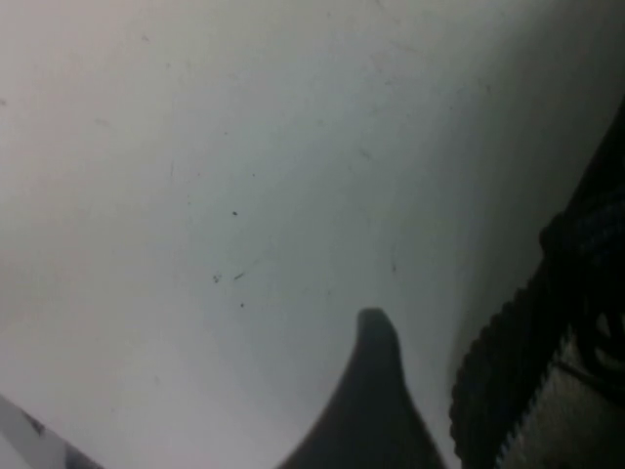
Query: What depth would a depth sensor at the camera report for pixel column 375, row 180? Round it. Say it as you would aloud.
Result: Twenty-three centimetres.
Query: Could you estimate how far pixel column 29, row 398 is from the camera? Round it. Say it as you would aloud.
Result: Thirty-two centimetres.
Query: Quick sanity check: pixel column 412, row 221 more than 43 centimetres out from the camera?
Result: No.
